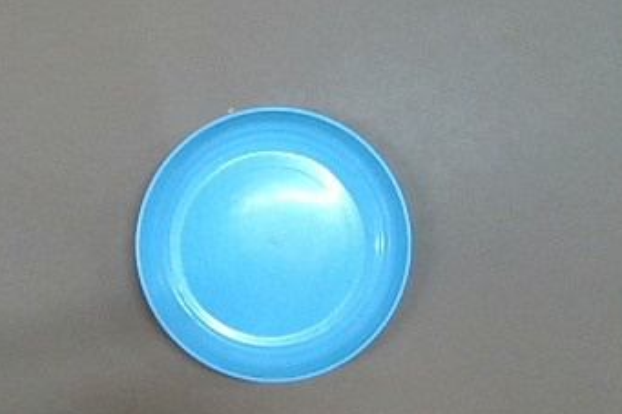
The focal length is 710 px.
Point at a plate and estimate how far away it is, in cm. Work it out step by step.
Pixel: (274, 219)
Edges: (150, 306), (396, 183)
Size in the image = √((396 − 150)² + (306 − 183)²) = 275 px
Real size ≈ 19.6 cm
Distance from the camera = focal length × real size / size in the image = 710 × 19.6 / 275 = 50.6 cm
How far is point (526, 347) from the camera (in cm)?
52.3
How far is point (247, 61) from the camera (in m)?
0.52
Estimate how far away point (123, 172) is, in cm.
52.5
